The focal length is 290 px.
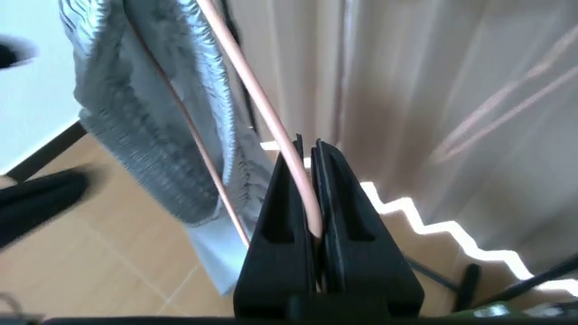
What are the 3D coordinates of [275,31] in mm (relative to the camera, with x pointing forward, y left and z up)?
(784, 33, 355)

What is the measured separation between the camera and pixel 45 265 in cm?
119.8

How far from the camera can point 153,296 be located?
108.5cm

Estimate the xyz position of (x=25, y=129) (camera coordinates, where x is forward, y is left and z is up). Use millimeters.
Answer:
(1484, 1328, 179)

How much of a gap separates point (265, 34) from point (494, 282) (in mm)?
1055

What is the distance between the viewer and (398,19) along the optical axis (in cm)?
62.4

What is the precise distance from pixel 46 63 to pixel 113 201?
2.566 feet

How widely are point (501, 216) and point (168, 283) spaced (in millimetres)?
1176

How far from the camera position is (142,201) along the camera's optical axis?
1.297 m

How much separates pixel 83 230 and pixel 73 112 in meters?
0.765

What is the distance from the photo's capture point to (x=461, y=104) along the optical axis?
70.1cm

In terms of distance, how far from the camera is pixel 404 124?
32.13 inches

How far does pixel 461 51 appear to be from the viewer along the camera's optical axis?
0.598m

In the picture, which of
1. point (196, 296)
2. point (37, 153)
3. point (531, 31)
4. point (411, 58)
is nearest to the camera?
point (531, 31)

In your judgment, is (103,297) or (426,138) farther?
(103,297)

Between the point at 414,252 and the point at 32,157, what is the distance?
6.101 ft

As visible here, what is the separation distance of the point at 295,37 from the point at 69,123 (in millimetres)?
1537

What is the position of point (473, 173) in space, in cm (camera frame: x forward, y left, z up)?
(85.3, -54.0, -2.6)

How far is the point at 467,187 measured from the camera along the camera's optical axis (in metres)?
0.913

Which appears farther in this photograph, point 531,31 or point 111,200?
point 111,200

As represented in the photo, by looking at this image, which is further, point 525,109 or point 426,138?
point 426,138

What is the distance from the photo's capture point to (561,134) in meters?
0.638

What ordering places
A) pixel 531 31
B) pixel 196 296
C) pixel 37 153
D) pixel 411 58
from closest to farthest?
pixel 531 31, pixel 411 58, pixel 196 296, pixel 37 153
